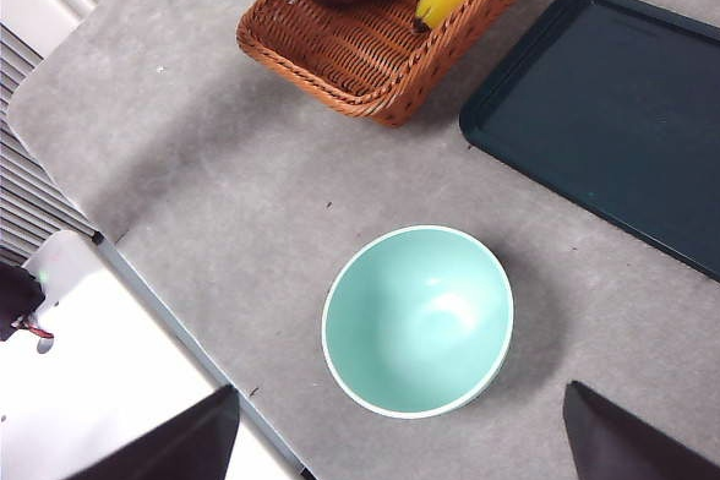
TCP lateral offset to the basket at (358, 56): left by 4 cm
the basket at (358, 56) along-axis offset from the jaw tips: 43 cm
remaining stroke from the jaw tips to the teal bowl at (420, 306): 24 cm
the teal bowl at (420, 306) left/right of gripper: right
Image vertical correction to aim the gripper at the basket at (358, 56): up
